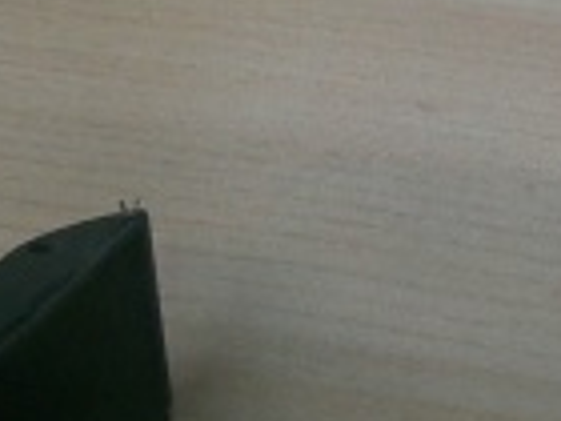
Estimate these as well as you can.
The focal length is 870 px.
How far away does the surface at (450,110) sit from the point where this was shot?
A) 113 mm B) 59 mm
A
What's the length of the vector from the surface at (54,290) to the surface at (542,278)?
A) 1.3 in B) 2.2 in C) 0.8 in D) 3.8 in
B
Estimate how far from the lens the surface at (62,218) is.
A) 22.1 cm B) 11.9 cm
B
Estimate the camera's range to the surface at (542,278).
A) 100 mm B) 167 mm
A
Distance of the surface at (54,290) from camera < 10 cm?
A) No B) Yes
B
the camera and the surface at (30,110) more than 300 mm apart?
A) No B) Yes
A
